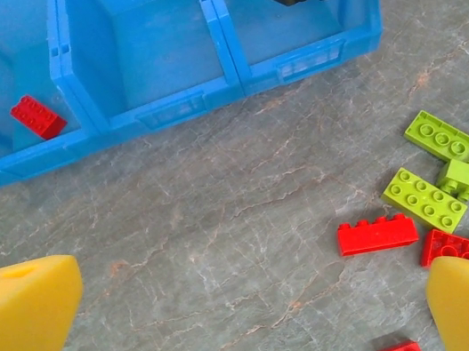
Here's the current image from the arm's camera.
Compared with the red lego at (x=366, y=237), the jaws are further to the left in the image.
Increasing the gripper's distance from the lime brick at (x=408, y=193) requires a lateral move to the left.
